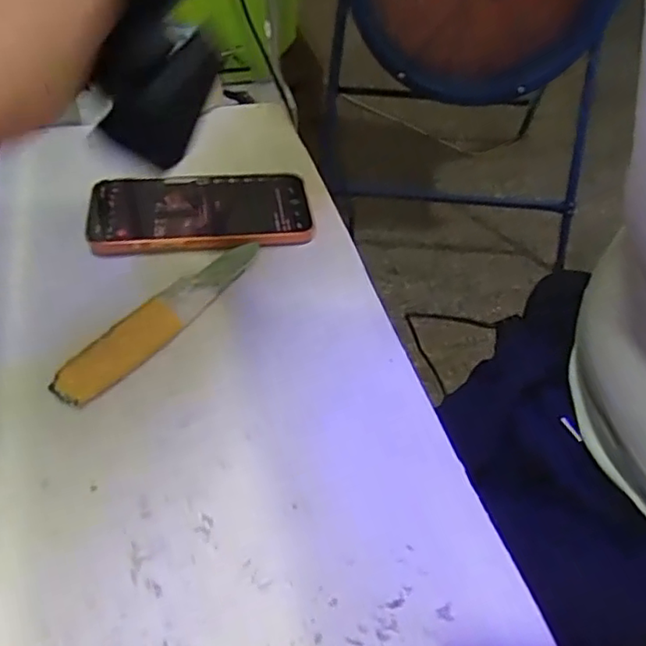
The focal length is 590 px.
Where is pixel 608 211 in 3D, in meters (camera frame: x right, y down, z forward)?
(0.810, -0.316, 1.685)

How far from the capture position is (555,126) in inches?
69.50

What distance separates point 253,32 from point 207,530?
0.495m

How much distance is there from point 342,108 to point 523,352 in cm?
136.7

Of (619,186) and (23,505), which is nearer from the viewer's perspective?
(23,505)

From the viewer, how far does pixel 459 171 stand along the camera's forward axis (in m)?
1.736

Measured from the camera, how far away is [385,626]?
27.3cm

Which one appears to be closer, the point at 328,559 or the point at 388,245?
the point at 328,559

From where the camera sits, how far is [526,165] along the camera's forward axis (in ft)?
5.682

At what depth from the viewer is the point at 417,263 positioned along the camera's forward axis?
149.2 cm

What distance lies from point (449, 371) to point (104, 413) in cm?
103.5

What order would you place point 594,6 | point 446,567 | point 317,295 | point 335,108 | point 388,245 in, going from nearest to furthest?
point 446,567 < point 317,295 < point 594,6 < point 388,245 < point 335,108

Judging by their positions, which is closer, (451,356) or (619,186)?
(451,356)

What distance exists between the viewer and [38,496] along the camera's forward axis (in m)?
0.300

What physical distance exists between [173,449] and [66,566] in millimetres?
76

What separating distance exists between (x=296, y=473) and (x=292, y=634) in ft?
0.261

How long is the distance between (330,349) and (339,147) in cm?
139.4

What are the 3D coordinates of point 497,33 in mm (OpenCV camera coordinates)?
(387, -643, 1316)

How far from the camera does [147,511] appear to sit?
0.301m

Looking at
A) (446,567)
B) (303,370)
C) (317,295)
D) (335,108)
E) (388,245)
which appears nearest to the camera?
(446,567)

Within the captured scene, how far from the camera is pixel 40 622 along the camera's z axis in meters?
0.263

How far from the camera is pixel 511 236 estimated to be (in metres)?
1.513

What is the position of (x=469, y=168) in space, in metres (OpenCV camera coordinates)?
(0.430, -0.452, 1.743)
